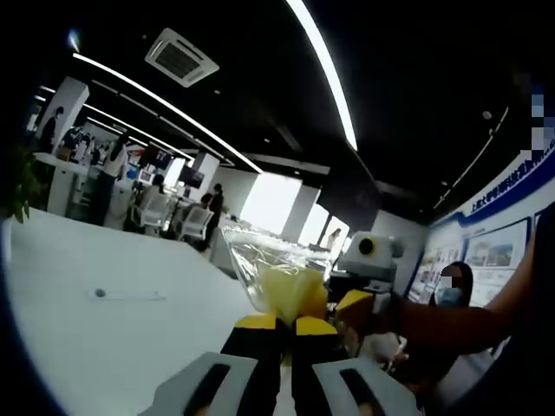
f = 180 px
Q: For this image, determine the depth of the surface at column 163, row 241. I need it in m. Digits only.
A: 0.797
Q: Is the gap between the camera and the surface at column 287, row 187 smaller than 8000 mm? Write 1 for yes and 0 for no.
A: 1
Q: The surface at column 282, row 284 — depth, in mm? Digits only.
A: 107
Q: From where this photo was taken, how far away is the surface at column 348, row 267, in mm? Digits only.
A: 266
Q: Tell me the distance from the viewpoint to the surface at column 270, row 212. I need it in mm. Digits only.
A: 3738
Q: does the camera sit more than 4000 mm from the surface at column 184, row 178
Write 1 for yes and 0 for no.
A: 0
